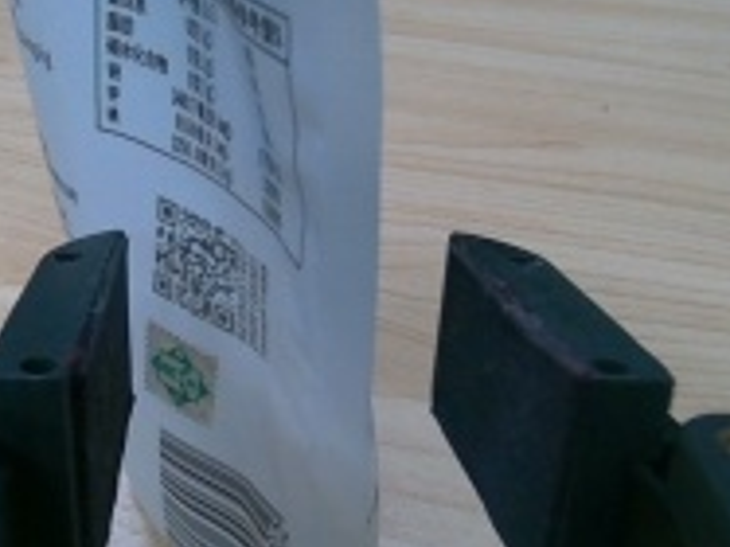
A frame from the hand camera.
### please estimate depth for point column 1, row 404
Give it in millimeters.
68 mm

### How far apart are point column 103, row 412 and point column 525, row 462 in real space, point to point in millimeters?
41 mm

### Looking at this photo, is point column 525, row 462 farther from the camera than point column 525, row 44? Return a boolean.
false

